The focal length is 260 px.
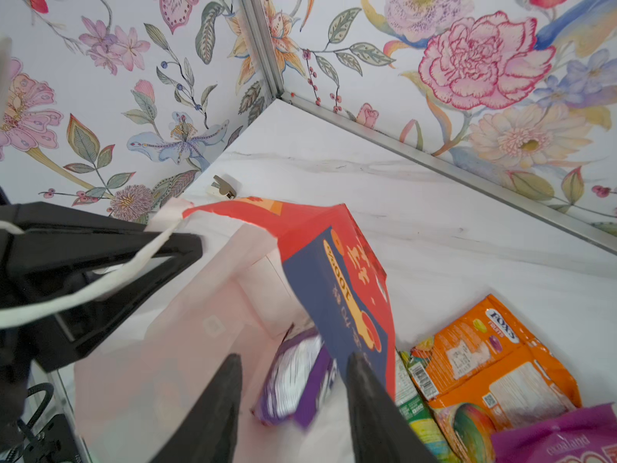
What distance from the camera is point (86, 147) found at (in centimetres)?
43.7

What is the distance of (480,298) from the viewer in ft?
1.293

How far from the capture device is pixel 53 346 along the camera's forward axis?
0.110 m

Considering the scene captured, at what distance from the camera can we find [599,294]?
376 mm

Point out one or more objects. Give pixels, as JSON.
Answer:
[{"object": "purple packet", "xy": [291, 385]}]

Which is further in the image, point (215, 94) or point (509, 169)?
point (215, 94)

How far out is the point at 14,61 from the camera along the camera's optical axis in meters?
0.322

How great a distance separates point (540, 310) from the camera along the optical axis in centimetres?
37.8

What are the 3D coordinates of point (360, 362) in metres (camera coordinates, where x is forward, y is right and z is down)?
(0.088, 0.017, 0.040)

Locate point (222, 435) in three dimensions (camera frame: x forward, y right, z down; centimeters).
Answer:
(7.4, -2.5, 5.4)

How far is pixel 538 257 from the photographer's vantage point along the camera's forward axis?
1.326ft

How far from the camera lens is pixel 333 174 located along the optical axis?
0.528m

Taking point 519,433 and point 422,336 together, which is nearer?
point 519,433

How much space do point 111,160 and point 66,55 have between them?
170 millimetres

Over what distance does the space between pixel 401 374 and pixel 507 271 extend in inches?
8.52

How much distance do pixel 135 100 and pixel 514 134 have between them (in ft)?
2.121

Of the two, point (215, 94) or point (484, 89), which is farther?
point (215, 94)

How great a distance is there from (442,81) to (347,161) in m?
0.197
